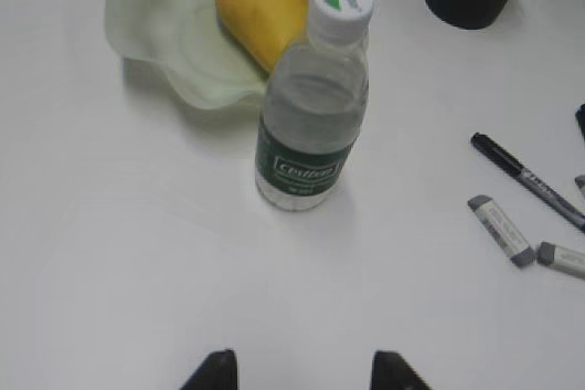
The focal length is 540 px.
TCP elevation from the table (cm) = 22.9
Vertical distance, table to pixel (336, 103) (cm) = 11.5
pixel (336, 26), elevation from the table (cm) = 16.1
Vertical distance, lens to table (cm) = 35.0
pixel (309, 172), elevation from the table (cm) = 5.5
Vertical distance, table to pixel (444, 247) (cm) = 0.0
